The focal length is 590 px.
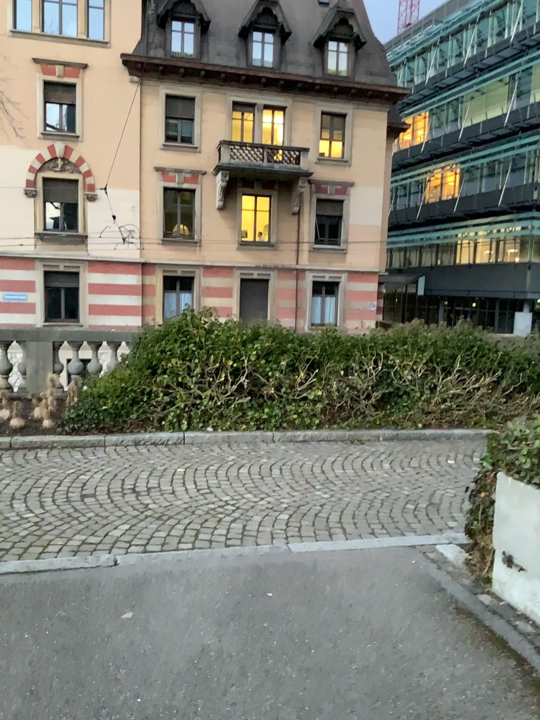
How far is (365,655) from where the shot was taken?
2.62 metres

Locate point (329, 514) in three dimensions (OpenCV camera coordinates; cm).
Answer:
(46, 125, 457)

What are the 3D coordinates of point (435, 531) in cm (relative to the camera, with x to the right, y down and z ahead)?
(123, 133, 440)

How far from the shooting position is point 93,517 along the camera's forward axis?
4328 mm

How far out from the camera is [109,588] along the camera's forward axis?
10.3ft

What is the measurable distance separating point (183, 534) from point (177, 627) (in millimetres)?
1288

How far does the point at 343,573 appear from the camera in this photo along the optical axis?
3393 mm

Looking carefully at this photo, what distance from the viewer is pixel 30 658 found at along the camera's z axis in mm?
2502

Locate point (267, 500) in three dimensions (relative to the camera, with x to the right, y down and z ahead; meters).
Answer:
(-0.01, 1.17, 4.68)

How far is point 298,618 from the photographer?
2.93 m

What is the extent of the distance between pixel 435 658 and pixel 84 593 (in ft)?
5.77

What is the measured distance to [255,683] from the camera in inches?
91.2

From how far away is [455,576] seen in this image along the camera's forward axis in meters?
3.37

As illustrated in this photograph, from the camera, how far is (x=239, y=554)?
365cm
